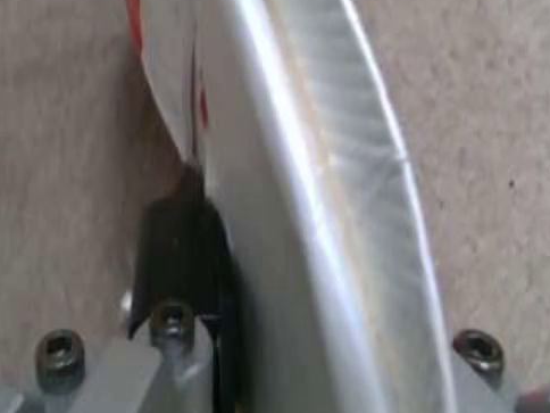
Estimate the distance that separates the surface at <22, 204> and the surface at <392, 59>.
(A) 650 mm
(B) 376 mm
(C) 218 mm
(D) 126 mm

(D)

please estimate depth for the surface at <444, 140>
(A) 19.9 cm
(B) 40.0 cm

(A)

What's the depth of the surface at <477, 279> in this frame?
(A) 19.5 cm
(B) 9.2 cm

(A)

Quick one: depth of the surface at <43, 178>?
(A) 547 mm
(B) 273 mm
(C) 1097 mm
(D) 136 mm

(D)

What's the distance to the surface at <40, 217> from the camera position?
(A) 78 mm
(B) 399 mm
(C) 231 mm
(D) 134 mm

(D)

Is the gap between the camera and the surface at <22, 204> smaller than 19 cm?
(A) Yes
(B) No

(A)

